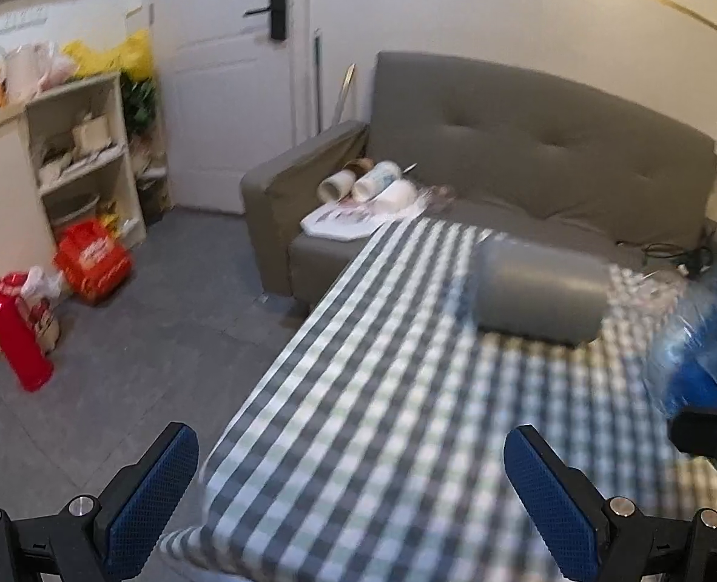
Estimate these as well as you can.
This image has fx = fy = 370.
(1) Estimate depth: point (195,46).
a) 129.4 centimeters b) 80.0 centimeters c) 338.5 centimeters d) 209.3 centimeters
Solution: a
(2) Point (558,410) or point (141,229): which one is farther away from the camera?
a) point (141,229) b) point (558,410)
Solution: a
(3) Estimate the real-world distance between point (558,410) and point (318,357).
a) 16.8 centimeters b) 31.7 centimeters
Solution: a
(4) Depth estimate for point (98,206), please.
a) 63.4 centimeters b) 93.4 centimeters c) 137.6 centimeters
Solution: c
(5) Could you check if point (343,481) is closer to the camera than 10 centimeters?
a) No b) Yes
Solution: a
